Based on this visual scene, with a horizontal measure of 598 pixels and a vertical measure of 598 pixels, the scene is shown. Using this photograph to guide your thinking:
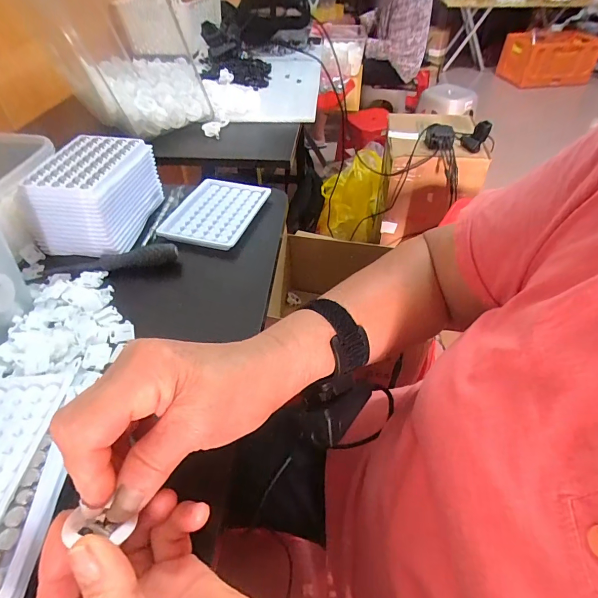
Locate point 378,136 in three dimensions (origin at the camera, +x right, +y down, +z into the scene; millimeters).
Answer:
(407, -834, 1914)

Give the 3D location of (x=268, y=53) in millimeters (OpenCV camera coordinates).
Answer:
(-78, -620, 946)

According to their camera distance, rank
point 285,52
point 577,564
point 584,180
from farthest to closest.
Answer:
point 285,52
point 584,180
point 577,564

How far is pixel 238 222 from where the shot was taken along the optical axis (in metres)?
0.46

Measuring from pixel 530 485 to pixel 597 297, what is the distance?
9.6 cm

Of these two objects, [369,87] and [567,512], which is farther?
[369,87]

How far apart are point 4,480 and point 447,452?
0.883 feet

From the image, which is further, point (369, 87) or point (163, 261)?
point (369, 87)

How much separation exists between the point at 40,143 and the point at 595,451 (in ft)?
1.87

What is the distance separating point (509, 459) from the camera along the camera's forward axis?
0.630 feet

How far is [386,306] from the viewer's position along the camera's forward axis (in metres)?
0.30

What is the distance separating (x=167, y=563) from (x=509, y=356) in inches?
8.58

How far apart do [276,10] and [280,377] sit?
1.15 m

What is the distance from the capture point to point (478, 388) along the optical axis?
0.22m

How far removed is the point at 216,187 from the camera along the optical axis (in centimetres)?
51.8

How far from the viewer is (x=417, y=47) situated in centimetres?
229.1

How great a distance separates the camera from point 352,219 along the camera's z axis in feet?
4.83

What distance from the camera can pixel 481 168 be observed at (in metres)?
1.15

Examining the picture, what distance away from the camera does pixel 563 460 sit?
0.573 feet

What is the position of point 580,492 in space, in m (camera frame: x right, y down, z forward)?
(0.125, 0.086, 0.167)

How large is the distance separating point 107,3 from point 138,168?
32.29 inches

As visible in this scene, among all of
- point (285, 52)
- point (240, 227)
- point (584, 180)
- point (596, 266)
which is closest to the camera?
point (596, 266)

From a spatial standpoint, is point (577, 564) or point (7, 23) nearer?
point (577, 564)
